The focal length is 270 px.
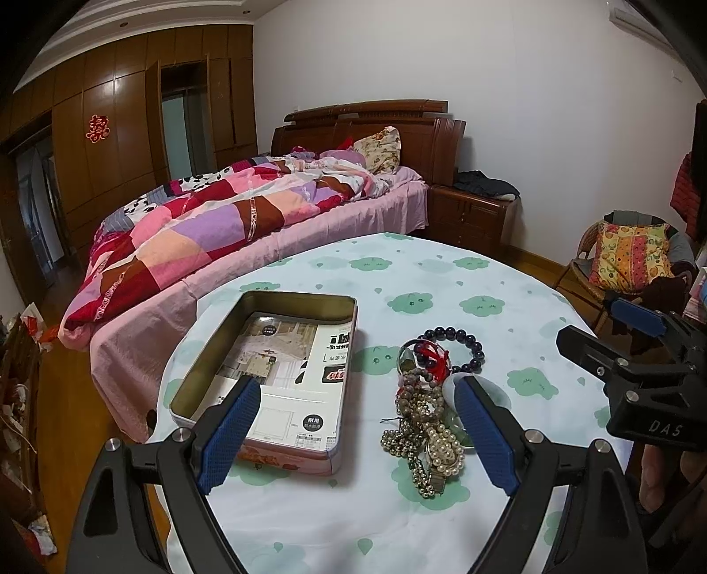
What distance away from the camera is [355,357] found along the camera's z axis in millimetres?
305

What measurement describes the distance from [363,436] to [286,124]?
128.84 inches

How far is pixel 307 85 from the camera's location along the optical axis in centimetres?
208.4

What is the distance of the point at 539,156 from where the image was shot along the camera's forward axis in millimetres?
1278

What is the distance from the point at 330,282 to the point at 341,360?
0.161 metres

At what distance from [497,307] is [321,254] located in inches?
12.44

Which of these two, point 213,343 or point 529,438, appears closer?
point 529,438

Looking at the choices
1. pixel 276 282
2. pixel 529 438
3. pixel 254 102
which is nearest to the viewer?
pixel 529 438

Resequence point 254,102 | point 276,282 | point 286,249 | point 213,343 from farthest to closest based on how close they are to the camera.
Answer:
1. point 254,102
2. point 286,249
3. point 276,282
4. point 213,343

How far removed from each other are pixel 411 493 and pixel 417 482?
11mm

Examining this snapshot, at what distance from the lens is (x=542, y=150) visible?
1242mm

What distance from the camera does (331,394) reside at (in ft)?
0.848

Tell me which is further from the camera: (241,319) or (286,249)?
(286,249)

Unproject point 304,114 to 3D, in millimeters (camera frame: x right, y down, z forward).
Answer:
(-508, -1854, 2152)

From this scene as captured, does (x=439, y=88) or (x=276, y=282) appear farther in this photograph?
(x=439, y=88)

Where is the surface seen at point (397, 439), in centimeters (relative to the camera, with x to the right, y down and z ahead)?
(3.5, 11.5, 21.0)

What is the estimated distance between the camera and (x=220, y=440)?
0.070 m

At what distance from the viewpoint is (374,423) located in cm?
23.4

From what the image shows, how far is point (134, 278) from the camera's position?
62.8cm

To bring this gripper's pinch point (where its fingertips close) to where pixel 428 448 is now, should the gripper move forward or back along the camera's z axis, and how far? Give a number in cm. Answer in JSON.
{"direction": "forward", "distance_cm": 6.4}

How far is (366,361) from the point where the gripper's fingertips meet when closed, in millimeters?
172

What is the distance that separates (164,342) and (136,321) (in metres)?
0.116

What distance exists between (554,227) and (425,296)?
1.711 m

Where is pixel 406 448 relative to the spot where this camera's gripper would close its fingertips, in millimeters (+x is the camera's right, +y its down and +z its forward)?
(42, 86, 72)

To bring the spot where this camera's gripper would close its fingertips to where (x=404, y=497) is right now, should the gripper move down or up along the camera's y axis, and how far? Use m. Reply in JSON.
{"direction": "down", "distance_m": 0.117}

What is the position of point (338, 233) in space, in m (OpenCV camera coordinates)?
(-0.077, -0.307, 1.146)

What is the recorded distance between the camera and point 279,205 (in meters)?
1.028
